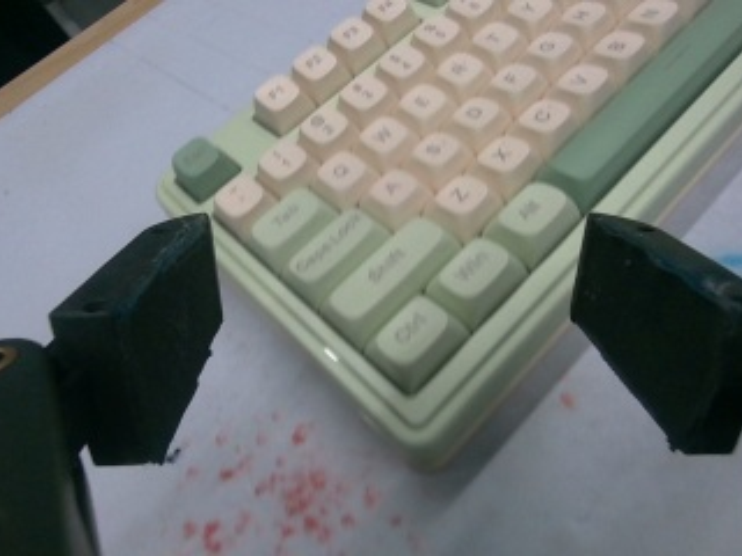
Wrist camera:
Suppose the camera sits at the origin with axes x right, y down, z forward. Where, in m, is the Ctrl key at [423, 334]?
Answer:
(0.012, 0.013, 0.124)
